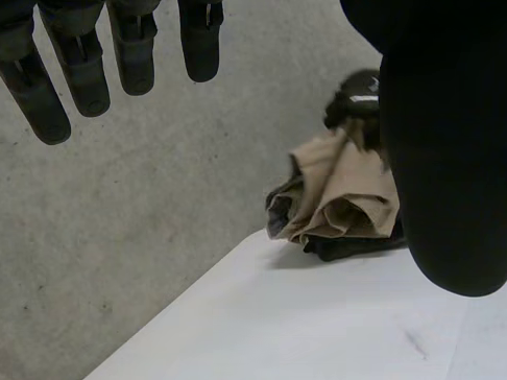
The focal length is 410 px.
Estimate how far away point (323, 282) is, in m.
0.595
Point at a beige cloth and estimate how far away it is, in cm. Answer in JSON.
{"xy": [339, 194], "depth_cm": 58.5}
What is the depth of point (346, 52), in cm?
156.6
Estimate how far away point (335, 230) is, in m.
0.625
